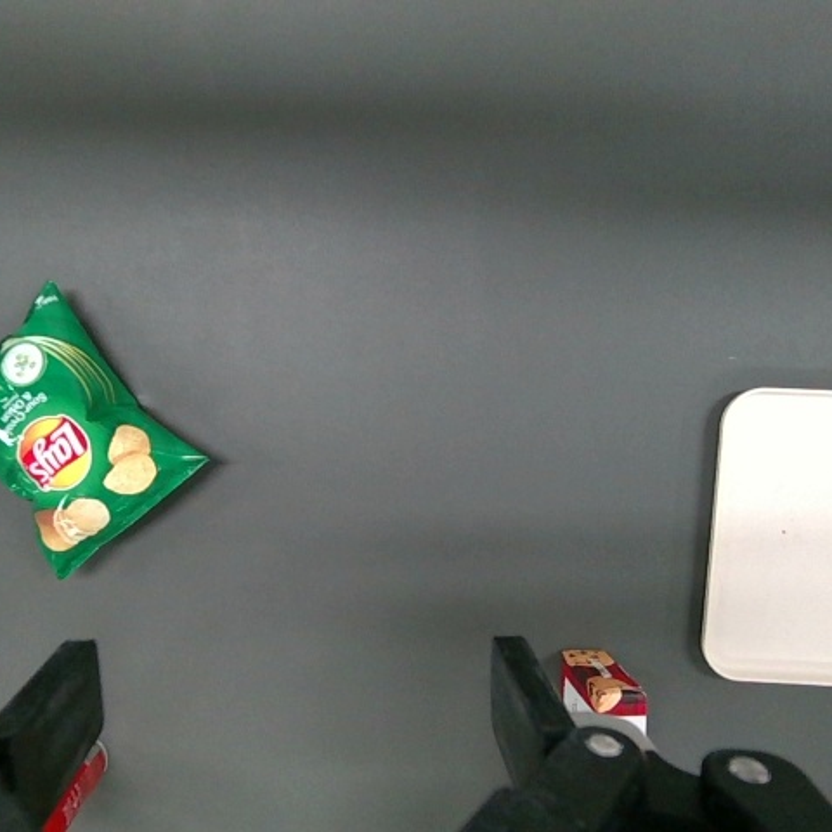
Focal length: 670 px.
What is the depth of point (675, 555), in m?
0.609
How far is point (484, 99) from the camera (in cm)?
57.9
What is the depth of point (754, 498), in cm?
60.3
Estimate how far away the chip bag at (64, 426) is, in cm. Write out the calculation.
Physical size: about 12.1 cm
Edges: (4, 480), (118, 380)
Size in pixels = sqrt((118 - 4)^2 + (480 - 380)^2) = 152 px
Depth = focal length * physical size / size in pixels = 670 * 12.1 / 152 = 53.3 cm
